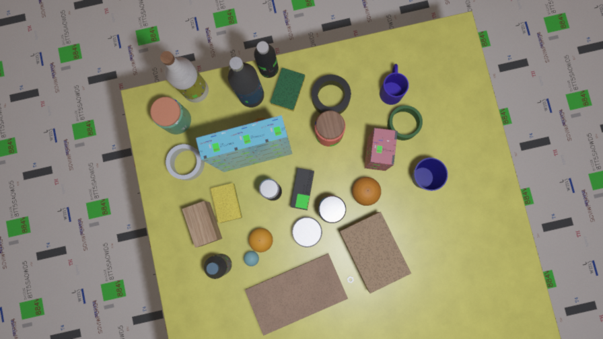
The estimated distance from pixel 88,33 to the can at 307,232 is 1.71 m.
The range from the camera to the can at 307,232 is 1.42 m.
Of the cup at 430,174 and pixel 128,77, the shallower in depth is the cup at 430,174.
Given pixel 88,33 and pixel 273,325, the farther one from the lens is pixel 88,33.
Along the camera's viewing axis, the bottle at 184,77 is 1.29 m out.
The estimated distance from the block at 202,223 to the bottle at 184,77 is 0.39 m.
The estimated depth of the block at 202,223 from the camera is 1.38 m.
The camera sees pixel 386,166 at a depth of 1.36 m.
